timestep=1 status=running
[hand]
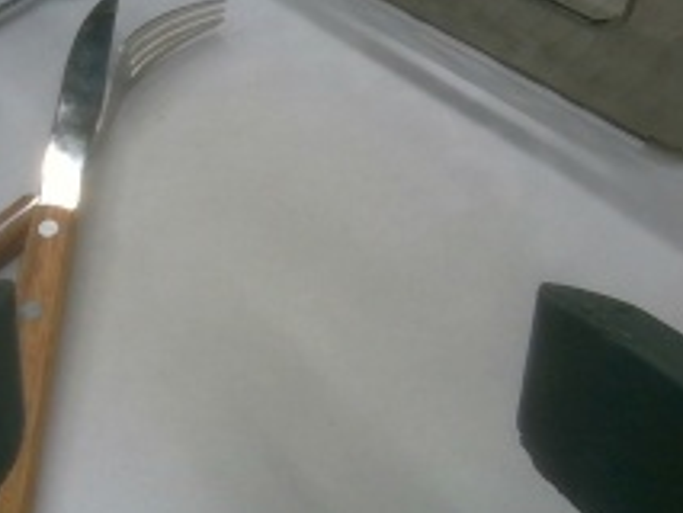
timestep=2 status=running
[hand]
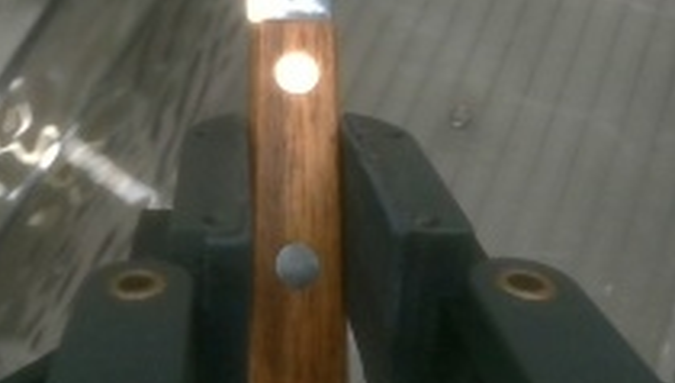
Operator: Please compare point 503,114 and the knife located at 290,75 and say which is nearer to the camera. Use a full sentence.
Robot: The nearer to the camera, of point 503,114 and the knife located at 290,75, is the knife located at 290,75.
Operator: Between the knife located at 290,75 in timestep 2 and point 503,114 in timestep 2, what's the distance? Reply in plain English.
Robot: Straight-line distance, the knife located at 290,75 in timestep 2 to point 503,114 in timestep 2: 15.8 cm.
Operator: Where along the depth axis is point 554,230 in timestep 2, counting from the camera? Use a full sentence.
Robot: From where the picture was taken, point 554,230 in timestep 2 is about 22.3 cm away.
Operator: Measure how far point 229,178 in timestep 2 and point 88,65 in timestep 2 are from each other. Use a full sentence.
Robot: Between point 229,178 in timestep 2 and point 88,65 in timestep 2, the distance is 8.4 cm.
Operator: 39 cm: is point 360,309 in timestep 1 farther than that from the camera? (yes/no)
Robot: No
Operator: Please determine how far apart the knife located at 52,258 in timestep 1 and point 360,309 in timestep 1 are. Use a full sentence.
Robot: Point 360,309 in timestep 1 lies at a distance from the knife located at 52,258 in timestep 1 of about 8.9 cm.
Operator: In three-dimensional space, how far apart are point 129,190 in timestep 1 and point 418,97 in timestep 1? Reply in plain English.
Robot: Straight-line distance, point 129,190 in timestep 1 to point 418,97 in timestep 1: 10.2 cm.
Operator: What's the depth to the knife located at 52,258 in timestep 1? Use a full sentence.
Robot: Seen from the camera, the knife located at 52,258 in timestep 1 lies at a depth of 18.8 cm.
